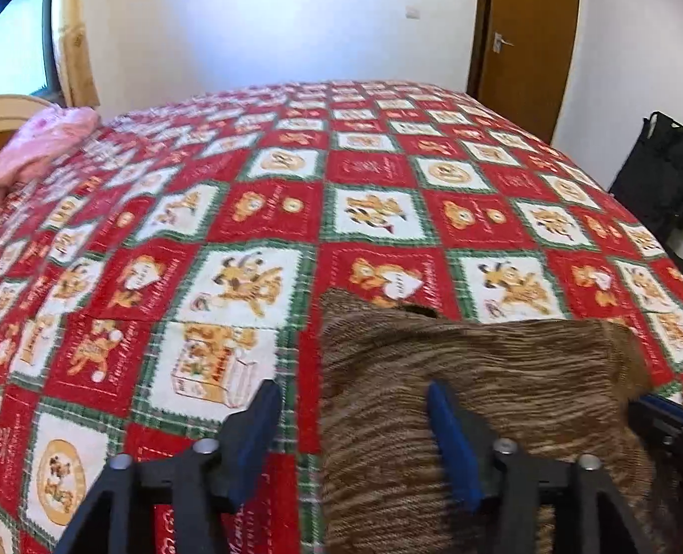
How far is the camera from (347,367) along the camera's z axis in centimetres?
12.2

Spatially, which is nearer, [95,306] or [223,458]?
[223,458]

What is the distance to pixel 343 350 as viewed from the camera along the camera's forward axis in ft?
0.413

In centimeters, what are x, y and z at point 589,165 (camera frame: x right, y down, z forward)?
(189.6, -93.3, 168.0)

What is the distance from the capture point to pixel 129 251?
0.229 metres

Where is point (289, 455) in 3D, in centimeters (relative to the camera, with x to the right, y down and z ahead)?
(-2.5, 8.1, 12.2)

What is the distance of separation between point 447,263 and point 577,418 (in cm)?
14.6

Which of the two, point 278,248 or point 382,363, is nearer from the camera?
point 382,363

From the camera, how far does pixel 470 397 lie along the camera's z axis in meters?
0.109

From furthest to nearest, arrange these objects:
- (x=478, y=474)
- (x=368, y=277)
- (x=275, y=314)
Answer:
(x=368, y=277) > (x=275, y=314) > (x=478, y=474)

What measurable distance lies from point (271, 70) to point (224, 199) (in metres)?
1.897

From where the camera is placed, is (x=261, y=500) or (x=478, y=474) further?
(x=261, y=500)

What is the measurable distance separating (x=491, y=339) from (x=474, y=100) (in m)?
1.018

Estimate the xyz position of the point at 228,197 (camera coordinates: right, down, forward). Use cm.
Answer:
(-11.1, -8.1, 28.3)

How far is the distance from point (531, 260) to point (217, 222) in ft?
0.893

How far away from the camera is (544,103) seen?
5.746 ft

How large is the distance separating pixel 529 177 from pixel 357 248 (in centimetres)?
30.1

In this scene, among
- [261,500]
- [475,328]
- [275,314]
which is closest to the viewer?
[261,500]

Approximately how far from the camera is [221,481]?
0.195 ft

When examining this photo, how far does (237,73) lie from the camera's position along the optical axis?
1.603 meters

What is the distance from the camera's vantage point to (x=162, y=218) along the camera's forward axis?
263 mm

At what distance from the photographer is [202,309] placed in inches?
7.17

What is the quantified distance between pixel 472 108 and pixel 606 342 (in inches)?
27.38
